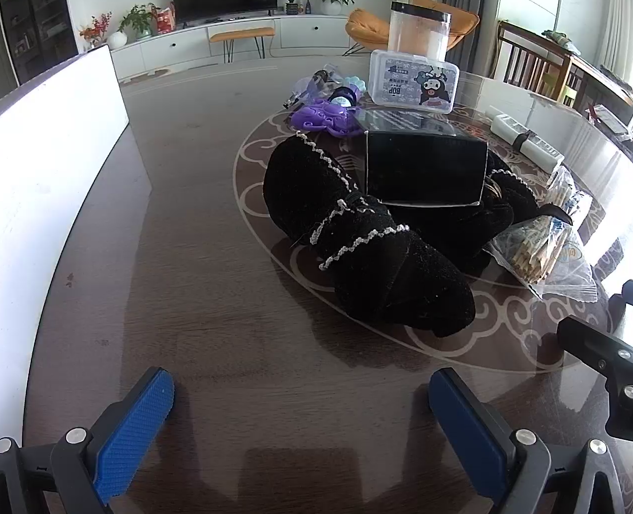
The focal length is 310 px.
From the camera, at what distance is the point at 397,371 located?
11.7cm

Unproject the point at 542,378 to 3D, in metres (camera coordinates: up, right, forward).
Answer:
(-0.056, 0.113, 0.113)

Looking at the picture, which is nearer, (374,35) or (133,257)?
(133,257)

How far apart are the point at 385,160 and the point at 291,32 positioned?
2792 mm

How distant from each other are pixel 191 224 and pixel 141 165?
101 millimetres

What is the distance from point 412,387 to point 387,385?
0.01 metres

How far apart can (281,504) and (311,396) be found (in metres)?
0.04

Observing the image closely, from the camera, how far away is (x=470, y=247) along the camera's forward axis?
13.9 centimetres

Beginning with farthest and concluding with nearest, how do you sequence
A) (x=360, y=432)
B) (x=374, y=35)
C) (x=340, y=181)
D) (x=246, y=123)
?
1. (x=374, y=35)
2. (x=246, y=123)
3. (x=340, y=181)
4. (x=360, y=432)

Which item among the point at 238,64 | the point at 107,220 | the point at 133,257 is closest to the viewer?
the point at 133,257

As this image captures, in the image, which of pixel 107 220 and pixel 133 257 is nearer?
pixel 133 257

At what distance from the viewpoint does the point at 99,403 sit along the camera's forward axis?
0.10 metres

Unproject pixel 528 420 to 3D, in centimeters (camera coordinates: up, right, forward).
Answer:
(-7.0, 9.9, 10.0)

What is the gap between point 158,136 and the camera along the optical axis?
0.812 feet

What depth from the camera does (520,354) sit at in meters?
0.12

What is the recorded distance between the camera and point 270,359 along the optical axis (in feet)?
0.39

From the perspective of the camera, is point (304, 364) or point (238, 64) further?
point (238, 64)

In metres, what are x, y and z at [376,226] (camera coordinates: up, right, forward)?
(0.011, 0.021, 0.105)

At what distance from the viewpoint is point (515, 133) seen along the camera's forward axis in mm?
256

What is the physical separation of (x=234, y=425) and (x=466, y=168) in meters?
0.15

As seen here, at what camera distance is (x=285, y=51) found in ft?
7.42

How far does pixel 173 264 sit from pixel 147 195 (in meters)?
0.07

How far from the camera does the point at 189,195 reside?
0.19 meters
